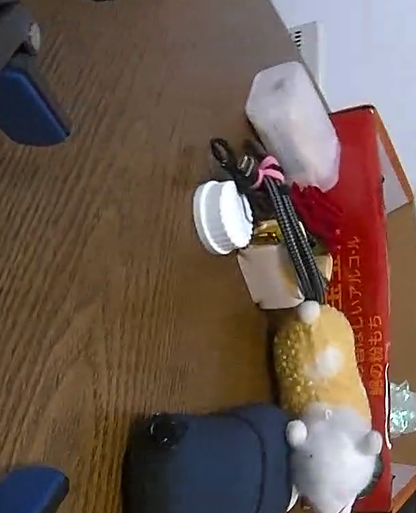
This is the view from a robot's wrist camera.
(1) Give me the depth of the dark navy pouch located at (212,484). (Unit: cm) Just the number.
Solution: 19.0
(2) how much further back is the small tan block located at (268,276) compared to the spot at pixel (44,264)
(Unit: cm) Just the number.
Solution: 12.4
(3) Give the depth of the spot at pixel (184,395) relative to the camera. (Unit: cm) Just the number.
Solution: 23.8
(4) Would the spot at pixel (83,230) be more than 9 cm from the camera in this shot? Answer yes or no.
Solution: Yes.
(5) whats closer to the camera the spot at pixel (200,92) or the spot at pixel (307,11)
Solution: spot at pixel (200,92)
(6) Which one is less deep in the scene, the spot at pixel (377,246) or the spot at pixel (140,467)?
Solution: spot at pixel (140,467)
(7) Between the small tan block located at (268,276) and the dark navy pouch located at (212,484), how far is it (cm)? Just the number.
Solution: 14.0
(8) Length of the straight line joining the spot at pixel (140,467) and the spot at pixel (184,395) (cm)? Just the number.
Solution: 6.0
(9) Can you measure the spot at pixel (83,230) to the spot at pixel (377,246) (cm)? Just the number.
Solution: 24.3
